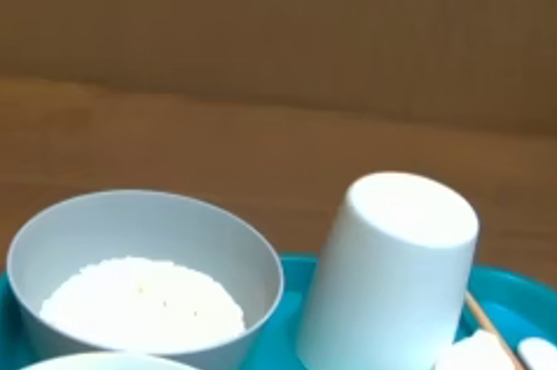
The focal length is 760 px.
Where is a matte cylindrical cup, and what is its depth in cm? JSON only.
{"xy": [387, 293], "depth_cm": 31.6}
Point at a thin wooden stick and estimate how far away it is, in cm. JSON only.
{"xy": [480, 317], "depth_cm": 37.3}
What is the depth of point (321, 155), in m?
0.549
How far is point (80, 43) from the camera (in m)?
0.595
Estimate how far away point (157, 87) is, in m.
0.612
